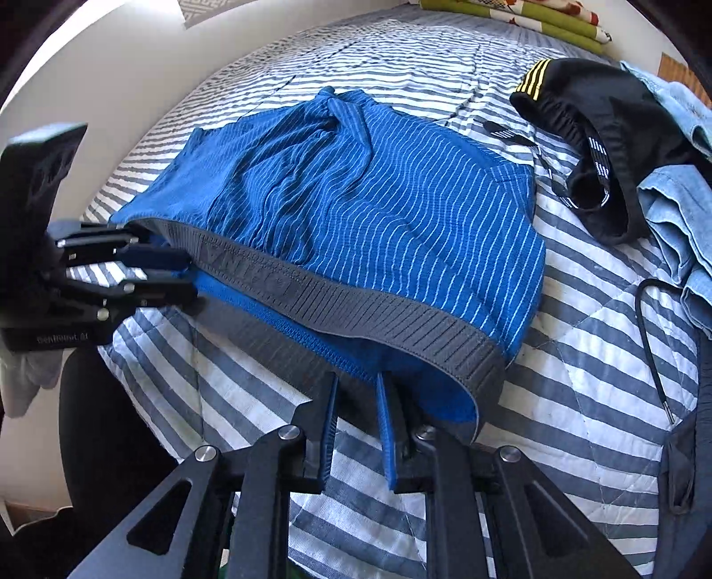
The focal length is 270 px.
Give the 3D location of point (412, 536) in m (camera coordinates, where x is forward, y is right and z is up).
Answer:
(0.091, 0.025, -0.103)

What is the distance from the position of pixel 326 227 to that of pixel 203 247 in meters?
0.093

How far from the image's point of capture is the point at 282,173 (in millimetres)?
181

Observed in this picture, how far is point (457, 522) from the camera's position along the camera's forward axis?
0.042 metres

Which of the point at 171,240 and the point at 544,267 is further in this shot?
the point at 171,240

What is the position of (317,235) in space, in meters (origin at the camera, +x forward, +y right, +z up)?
(0.160, -0.024, 0.044)

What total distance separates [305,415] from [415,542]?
0.274ft

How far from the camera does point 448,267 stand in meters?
0.125

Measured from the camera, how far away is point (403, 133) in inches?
6.64

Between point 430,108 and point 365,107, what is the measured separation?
0.067 meters

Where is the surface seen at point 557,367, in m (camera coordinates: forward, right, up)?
(0.110, 0.101, -0.029)

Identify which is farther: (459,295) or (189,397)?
(189,397)

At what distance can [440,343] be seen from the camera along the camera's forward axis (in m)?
0.097

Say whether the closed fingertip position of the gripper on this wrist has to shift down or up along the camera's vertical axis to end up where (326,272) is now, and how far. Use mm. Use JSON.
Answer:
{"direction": "up", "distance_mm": 57}

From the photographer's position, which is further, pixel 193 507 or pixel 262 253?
pixel 262 253

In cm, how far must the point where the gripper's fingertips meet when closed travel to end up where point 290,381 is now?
3.5

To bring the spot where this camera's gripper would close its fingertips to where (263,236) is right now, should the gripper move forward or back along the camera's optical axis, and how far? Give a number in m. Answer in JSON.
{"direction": "forward", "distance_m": 0.037}

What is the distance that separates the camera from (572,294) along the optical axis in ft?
0.396

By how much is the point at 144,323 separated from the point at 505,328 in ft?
0.804

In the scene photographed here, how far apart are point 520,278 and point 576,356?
5.6 centimetres

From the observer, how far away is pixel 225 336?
0.152 meters

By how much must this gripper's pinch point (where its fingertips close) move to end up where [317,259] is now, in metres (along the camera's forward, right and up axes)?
(0.025, -0.024, 0.065)

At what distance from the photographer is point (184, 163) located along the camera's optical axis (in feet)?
0.821

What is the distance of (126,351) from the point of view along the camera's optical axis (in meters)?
0.165

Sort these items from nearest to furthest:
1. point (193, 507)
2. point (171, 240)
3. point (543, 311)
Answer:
1. point (193, 507)
2. point (543, 311)
3. point (171, 240)

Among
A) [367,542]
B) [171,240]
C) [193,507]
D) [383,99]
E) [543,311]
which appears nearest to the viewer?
[193,507]

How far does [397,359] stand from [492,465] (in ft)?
0.204
